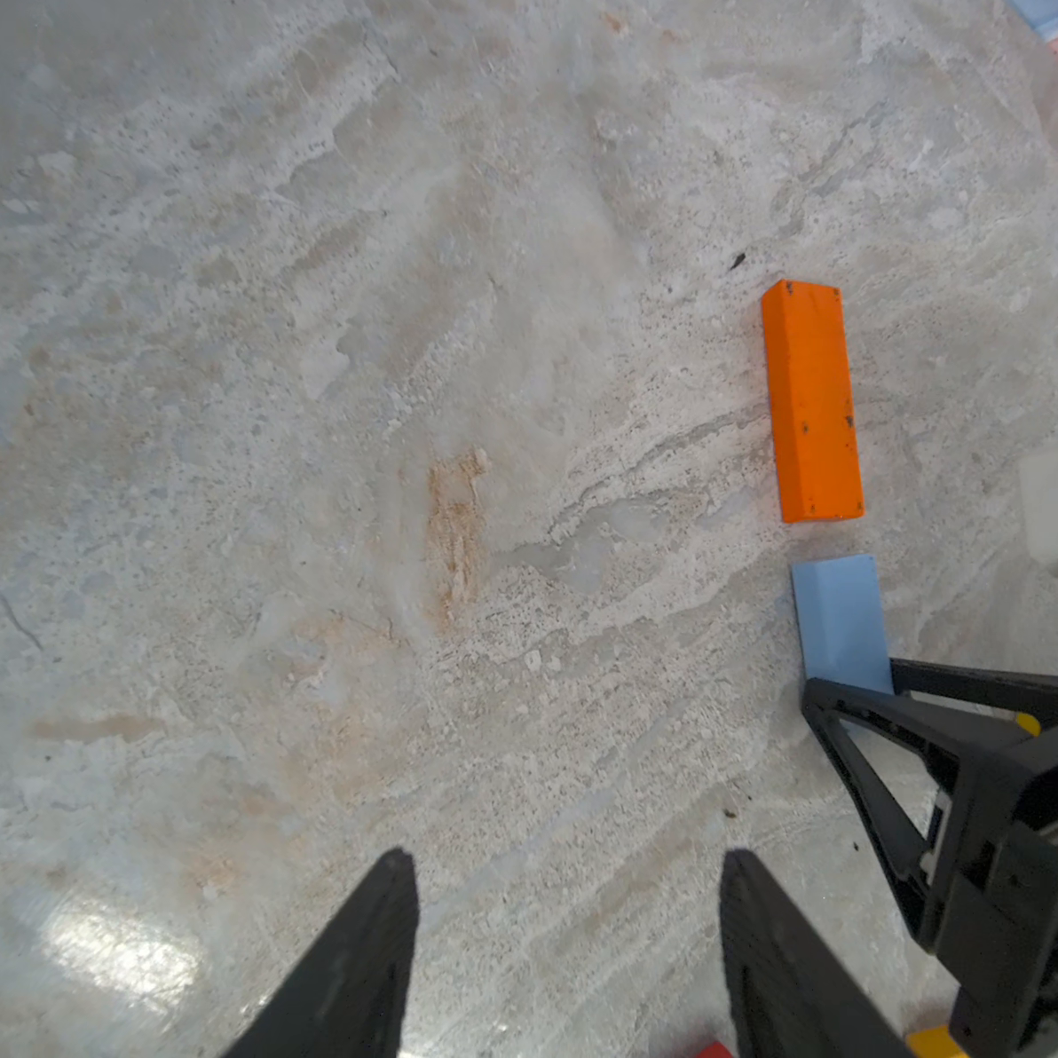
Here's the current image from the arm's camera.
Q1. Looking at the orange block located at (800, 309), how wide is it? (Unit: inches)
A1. 1.3in.

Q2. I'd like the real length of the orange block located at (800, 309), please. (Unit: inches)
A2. 3.5in.

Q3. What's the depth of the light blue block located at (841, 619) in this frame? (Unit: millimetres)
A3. 222mm.

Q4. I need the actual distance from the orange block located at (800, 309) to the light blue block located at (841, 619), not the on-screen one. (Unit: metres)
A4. 0.114m.

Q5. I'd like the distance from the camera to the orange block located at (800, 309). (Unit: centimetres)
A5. 23.4cm.

